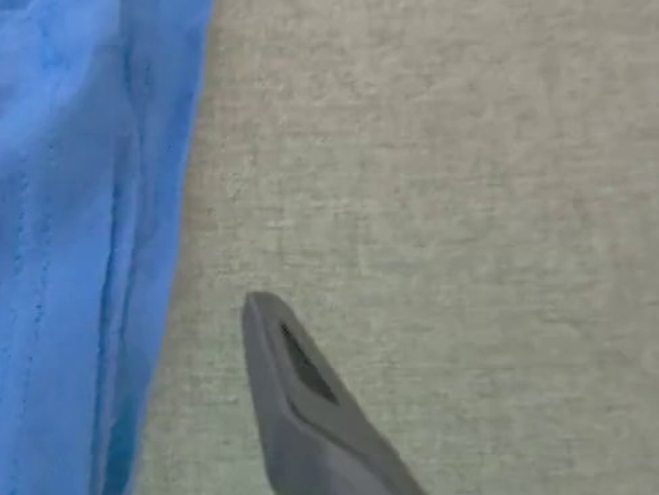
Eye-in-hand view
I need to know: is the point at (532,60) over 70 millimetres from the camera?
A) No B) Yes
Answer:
B
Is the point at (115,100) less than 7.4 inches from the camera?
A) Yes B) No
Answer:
A
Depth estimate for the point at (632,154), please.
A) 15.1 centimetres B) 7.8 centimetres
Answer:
A
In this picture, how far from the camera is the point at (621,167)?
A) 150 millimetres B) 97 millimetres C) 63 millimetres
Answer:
A
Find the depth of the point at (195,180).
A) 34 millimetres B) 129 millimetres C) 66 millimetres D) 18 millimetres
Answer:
B
